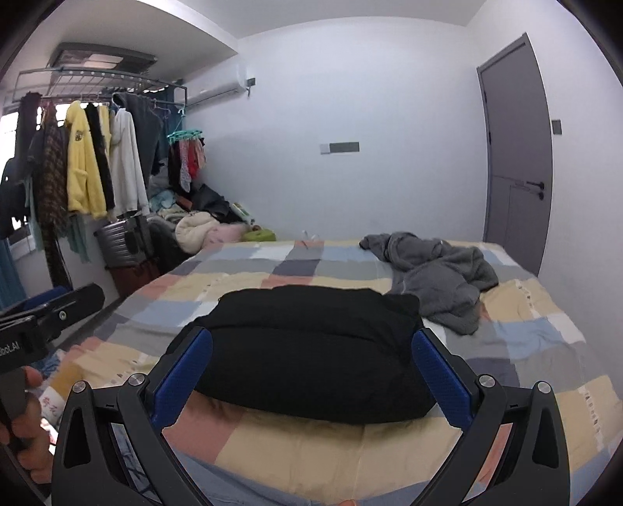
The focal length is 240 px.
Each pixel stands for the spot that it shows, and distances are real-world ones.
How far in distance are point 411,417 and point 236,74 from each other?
2469 millimetres

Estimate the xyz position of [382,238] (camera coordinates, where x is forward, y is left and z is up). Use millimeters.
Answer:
(1079, -341, 98)

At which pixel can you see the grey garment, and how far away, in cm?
[436,276], 64.8 cm

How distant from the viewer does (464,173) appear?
1.69 m

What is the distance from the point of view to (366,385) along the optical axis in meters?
0.33

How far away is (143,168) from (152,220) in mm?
689

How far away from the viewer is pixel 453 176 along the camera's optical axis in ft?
5.67

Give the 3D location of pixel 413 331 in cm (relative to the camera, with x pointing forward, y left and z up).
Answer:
(45.3, -21.8, -14.9)

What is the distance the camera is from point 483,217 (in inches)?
70.30

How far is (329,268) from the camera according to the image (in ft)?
3.25

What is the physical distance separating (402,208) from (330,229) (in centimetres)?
68.6

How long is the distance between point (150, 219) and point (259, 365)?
2038 millimetres

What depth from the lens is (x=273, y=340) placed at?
39.6cm

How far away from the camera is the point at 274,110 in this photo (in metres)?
1.84

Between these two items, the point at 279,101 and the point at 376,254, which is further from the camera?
the point at 279,101

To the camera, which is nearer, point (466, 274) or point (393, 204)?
point (466, 274)

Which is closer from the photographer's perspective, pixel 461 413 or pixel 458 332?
pixel 461 413

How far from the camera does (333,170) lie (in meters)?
1.96
